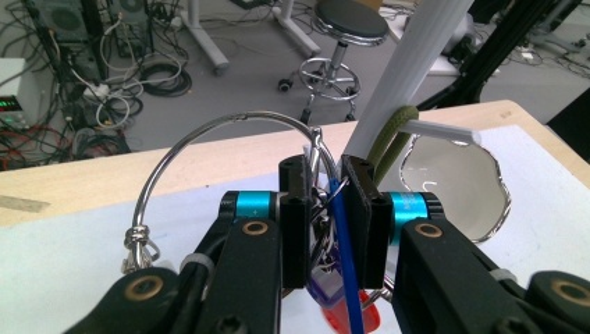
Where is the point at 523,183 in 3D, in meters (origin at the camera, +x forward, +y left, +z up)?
(0.474, -0.362, -0.025)

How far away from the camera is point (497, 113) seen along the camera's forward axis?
629mm

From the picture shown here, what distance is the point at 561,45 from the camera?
8.928 ft

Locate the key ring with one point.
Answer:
(209, 139)

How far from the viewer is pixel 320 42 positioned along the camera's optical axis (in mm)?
1912

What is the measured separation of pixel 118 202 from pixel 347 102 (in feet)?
4.588

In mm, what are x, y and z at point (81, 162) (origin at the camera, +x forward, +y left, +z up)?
(346, 247, 6)

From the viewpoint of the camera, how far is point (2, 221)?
287mm

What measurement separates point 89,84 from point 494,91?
2.311 m

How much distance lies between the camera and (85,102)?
1.176 metres

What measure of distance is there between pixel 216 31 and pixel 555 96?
239.8cm

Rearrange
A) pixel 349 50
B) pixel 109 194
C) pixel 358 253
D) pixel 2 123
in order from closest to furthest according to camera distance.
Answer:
pixel 358 253 < pixel 109 194 < pixel 2 123 < pixel 349 50

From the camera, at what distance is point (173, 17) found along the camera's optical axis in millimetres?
1677

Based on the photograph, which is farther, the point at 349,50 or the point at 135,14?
the point at 349,50

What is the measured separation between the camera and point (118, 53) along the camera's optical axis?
55.11 inches

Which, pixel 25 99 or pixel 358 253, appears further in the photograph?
pixel 25 99

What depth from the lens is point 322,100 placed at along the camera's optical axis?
155.1 centimetres

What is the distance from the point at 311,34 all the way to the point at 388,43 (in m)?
0.586
